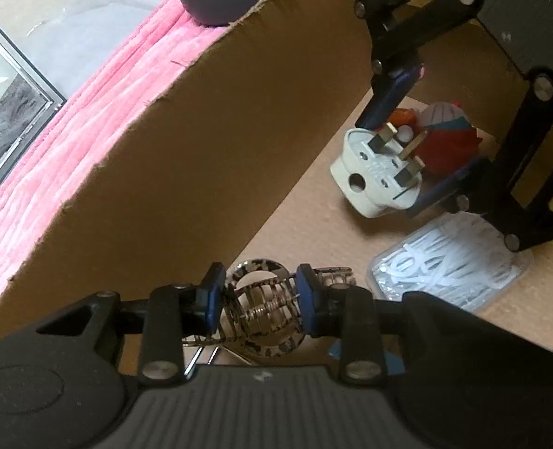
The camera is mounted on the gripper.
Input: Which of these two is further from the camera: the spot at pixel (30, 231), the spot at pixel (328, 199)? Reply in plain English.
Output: The spot at pixel (30, 231) is the farther one.
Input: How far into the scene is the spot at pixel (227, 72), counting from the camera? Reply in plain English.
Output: Roughly 5.3 inches.
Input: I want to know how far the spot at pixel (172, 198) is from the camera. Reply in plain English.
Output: It's about 5.8 inches away.
